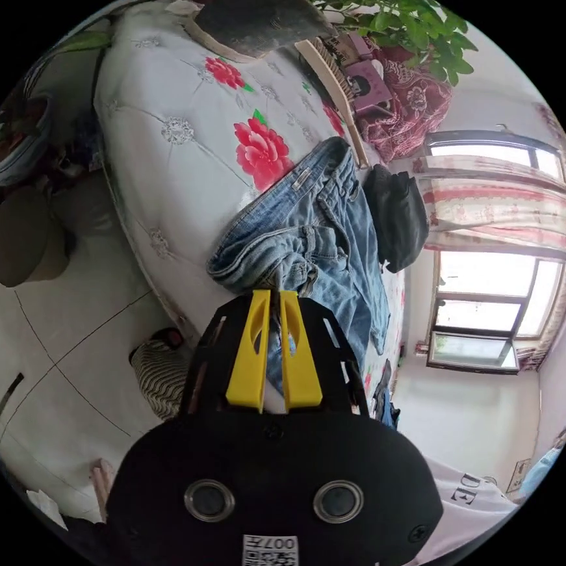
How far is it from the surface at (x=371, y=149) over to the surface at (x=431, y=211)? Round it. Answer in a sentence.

The surface at (x=431, y=211) lies at a distance from the surface at (x=371, y=149) of about 1.0 m.

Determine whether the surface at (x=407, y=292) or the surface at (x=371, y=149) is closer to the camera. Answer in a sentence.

When the surface at (x=407, y=292) and the surface at (x=371, y=149) are compared by distance to the camera, the closer is the surface at (x=371, y=149).

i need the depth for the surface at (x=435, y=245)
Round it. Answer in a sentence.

Relative to the camera, the surface at (x=435, y=245) sits at a depth of 1.5 m.

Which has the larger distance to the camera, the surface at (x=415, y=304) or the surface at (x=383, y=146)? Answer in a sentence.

Of the surface at (x=415, y=304) and the surface at (x=383, y=146), the one sitting further away is the surface at (x=415, y=304).

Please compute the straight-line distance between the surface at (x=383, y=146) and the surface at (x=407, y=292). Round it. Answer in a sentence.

In the real scene, the surface at (x=383, y=146) and the surface at (x=407, y=292) are separated by 1.8 m, point to point.

